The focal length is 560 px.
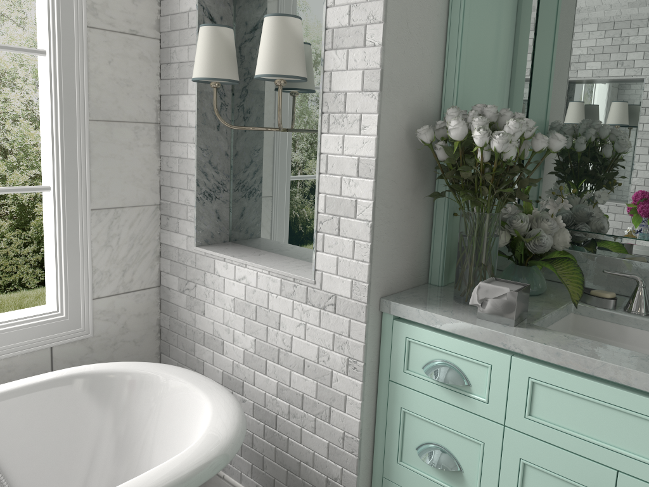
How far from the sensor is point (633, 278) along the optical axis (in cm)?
183

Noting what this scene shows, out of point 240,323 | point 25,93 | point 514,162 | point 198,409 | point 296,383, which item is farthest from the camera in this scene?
point 25,93

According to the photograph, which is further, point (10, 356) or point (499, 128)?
point (10, 356)

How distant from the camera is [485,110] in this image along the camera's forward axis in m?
1.73

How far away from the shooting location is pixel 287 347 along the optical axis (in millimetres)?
2078

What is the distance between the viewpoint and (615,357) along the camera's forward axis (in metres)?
1.43

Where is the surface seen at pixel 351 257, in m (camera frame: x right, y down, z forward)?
(0.09, 0.12, 1.83)

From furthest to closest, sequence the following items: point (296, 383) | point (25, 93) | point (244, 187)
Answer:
point (25, 93) > point (244, 187) > point (296, 383)

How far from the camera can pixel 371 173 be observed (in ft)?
5.74

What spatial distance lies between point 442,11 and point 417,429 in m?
1.39

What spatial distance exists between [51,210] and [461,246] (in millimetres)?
1598

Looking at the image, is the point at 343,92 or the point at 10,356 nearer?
the point at 343,92

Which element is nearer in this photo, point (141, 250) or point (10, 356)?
point (10, 356)

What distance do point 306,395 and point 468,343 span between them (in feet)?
2.22

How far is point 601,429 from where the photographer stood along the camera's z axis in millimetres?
1433

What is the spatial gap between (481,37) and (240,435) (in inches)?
62.1

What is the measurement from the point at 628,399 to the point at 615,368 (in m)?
0.08

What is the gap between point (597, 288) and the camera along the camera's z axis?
2.07 m

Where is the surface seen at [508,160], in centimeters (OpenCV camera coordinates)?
(54, -18, 166)

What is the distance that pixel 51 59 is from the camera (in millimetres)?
2141

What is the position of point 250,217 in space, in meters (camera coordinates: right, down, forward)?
(-0.32, -0.01, 2.44)

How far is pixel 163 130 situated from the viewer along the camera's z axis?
250cm

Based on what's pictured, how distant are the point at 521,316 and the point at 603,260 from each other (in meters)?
0.59
